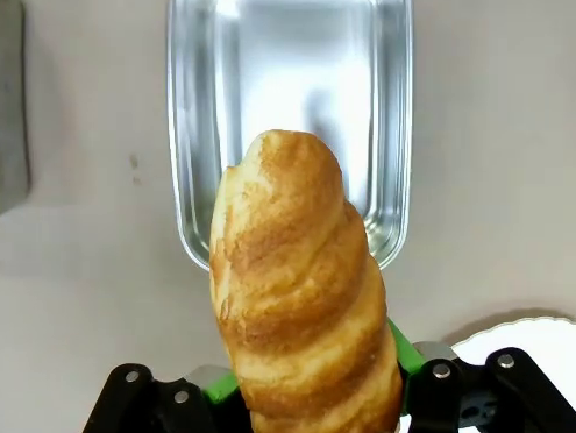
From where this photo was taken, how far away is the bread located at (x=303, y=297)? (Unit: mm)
96 millimeters
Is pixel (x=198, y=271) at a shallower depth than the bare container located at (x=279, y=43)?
No
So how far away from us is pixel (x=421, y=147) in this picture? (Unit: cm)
26.8 centimeters
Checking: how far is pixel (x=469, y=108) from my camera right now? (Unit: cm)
25.8 centimeters
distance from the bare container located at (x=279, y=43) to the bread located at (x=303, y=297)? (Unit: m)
0.205 meters
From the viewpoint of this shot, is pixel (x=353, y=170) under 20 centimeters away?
No
